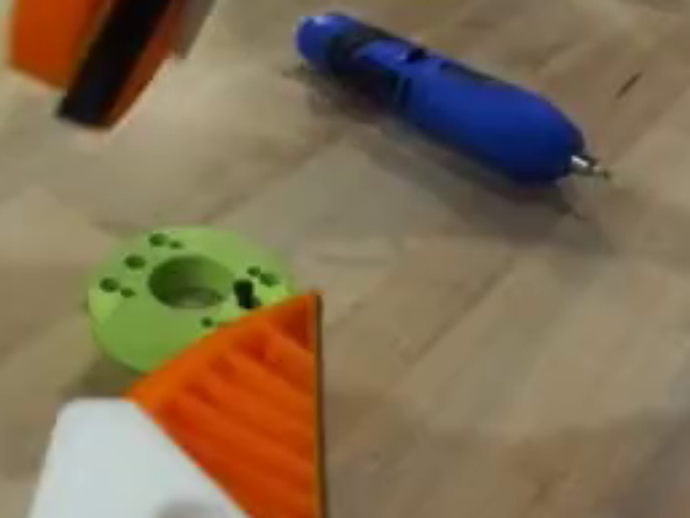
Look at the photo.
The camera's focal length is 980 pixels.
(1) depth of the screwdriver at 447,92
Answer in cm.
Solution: 57 centimeters
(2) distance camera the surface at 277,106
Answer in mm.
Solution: 611 millimeters
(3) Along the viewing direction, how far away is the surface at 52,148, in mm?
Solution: 544 millimeters
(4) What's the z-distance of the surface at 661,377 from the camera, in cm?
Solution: 44 centimeters
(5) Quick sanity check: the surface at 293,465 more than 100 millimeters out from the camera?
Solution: yes
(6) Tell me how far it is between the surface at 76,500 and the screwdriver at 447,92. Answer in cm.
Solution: 45 centimeters
